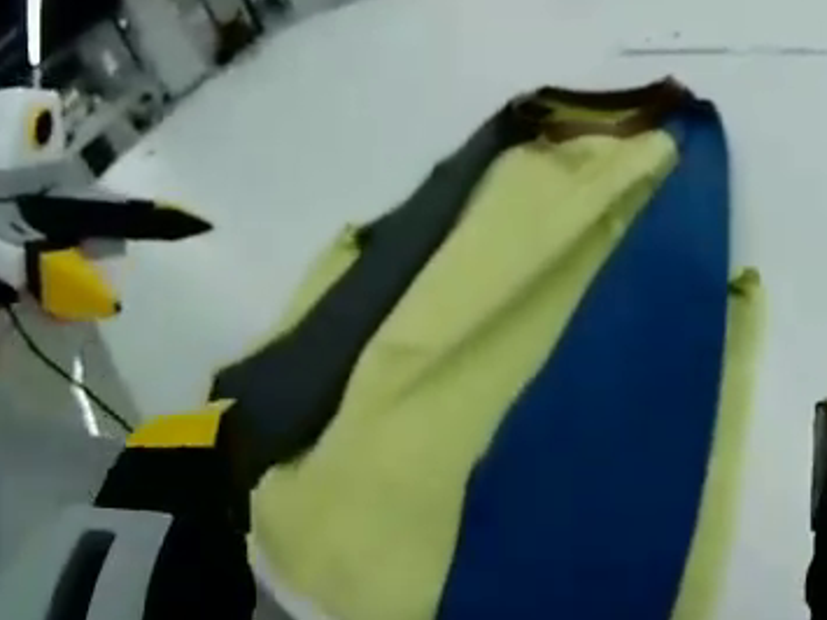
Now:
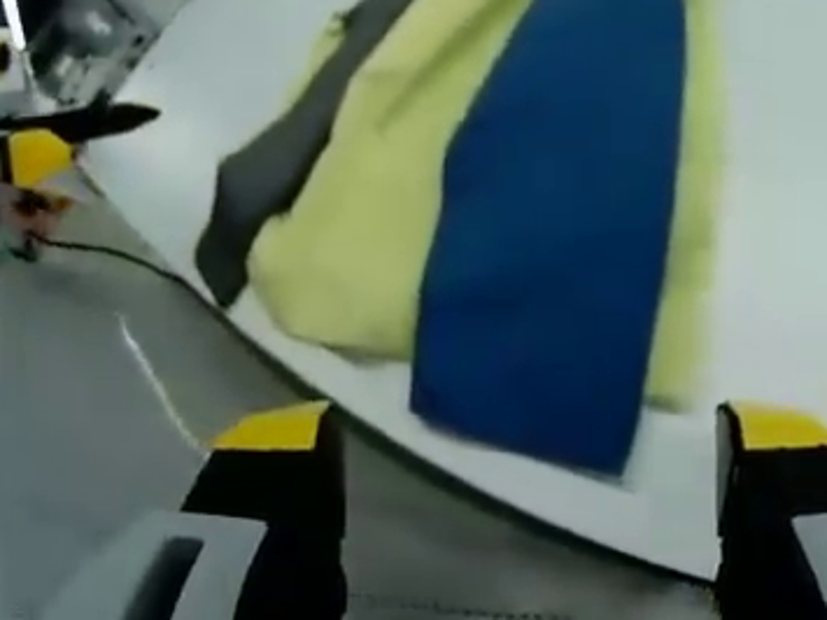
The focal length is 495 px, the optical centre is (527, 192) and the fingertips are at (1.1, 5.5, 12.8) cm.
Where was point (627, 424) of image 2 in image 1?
out of view
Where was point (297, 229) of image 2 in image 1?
[303, 494]
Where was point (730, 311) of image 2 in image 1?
out of view
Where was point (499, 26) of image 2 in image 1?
[531, 329]
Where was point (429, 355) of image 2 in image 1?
out of view
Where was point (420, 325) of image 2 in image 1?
out of view
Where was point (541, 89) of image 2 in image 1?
[570, 429]
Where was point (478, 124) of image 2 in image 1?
[502, 455]
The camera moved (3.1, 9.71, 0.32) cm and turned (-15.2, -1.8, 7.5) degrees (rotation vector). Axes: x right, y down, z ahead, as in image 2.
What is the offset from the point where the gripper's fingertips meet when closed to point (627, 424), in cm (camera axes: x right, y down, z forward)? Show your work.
Same point in image 1: out of view, so can't triangulate
Depth ≈ 13.6 cm
Right of the camera ≈ 3.0 cm
Down from the camera ≈ 7.0 cm
Offset = (right, down, depth) − fingertips = (3.0, 7.0, 13.6) − (1.1, 5.5, 12.8) = (1.9, 1.5, 0.8) cm
If I closed now, would that point be between the fingertips? maybe
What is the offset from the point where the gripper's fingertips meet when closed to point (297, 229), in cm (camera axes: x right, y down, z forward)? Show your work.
Same point in image 1: (303, 494)
Lens distortion: too large to triangulate
Depth ≈ 24.9 cm
Right of the camera ≈ -12.6 cm
Down from the camera ≈ 2.0 cm
Offset = (right, down, depth) − fingertips = (-12.6, 2.0, 24.9) − (1.1, 5.5, 12.8) = (-13.7, -3.5, 12.1) cm
If I closed now, would that point be between the fingertips? no
